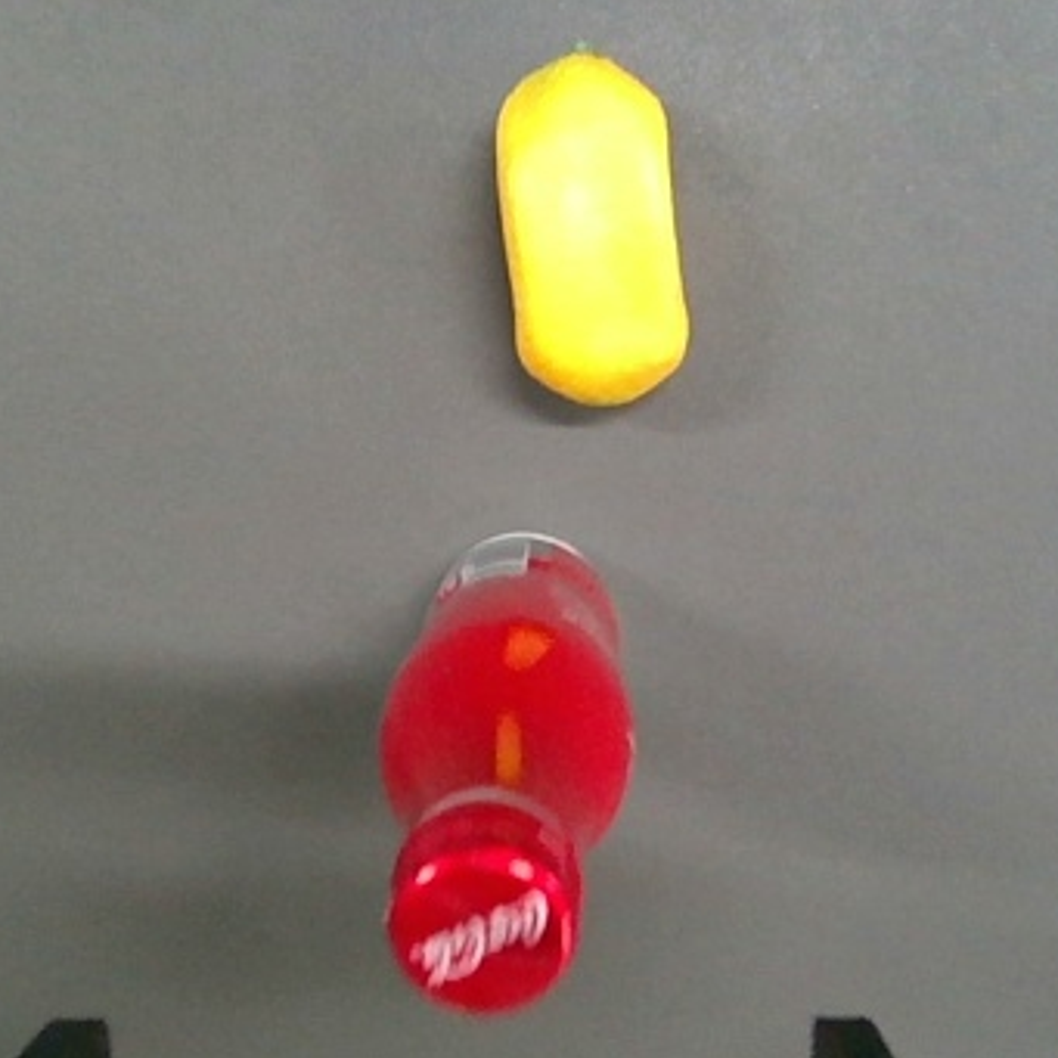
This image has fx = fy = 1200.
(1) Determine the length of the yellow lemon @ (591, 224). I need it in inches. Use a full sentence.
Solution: At full length, the yellow lemon @ (591, 224) measures close to 3.2 inches.
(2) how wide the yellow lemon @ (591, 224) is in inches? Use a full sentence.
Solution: From the image, the width of the yellow lemon @ (591, 224) is estimated at 1.7 inches.
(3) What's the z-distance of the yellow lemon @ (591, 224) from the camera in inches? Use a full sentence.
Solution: The picture puts the yellow lemon @ (591, 224) at a depth of 10.9 inches.
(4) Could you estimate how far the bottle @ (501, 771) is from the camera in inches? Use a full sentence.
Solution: The camera depth at the bottle @ (501, 771) is 7.9 inches.
